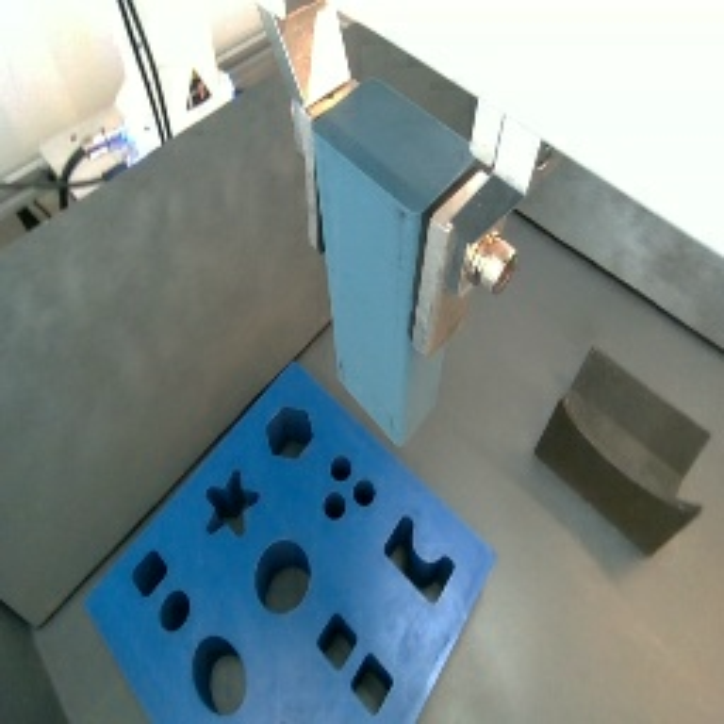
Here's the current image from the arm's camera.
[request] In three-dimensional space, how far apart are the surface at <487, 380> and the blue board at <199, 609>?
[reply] approx. 33.0 centimeters
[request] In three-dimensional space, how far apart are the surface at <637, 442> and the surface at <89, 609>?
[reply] approx. 50.2 centimeters
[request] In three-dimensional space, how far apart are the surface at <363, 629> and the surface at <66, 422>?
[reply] approx. 28.0 centimeters
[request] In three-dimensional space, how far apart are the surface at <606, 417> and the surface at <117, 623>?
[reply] approx. 46.6 centimeters
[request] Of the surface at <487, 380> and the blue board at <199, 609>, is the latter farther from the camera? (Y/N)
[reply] N
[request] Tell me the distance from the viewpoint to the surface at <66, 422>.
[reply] approx. 37.6 centimeters
